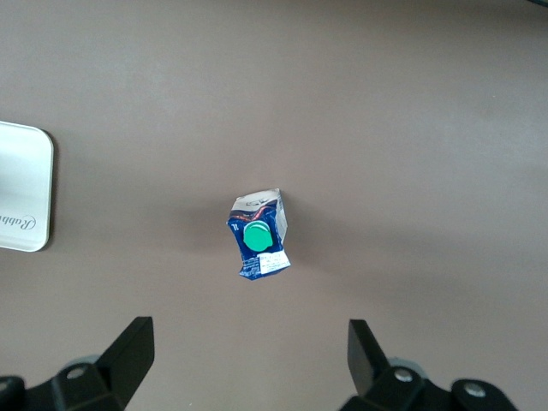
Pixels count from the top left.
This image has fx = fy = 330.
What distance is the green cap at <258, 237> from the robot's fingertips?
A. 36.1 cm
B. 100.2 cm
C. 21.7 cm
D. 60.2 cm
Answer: C
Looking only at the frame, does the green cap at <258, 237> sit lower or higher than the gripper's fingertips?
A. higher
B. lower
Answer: A
